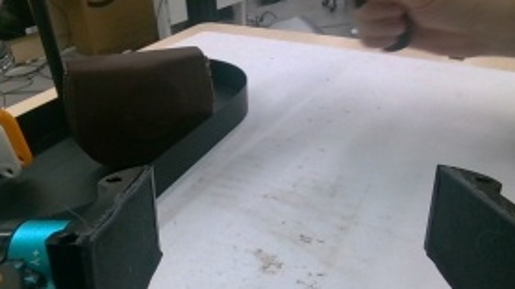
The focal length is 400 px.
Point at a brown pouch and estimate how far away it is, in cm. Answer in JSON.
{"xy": [138, 97], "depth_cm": 29.5}
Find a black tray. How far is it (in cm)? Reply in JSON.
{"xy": [54, 188], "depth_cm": 31.0}
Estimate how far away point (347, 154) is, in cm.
33.9
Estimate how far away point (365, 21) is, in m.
0.31
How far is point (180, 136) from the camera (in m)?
0.33
